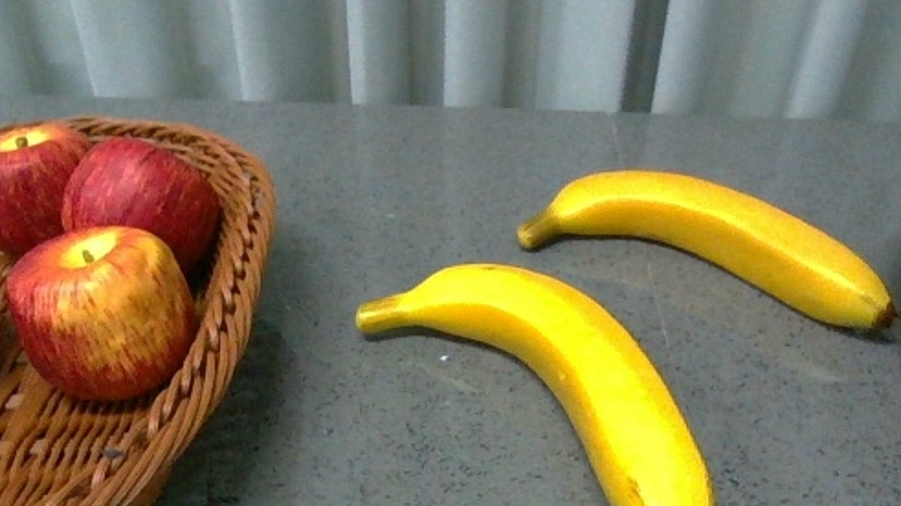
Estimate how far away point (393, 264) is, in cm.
42.1
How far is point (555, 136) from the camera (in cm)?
57.6
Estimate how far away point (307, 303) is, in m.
0.389
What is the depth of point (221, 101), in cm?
65.0
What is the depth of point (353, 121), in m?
0.612
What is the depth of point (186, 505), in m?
0.280
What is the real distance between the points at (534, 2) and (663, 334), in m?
0.399
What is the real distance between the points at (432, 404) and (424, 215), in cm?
17.7
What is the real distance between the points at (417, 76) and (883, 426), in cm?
50.4
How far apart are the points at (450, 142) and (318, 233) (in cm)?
17.0
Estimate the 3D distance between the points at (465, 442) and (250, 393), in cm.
10.2
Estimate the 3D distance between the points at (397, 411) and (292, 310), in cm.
9.8
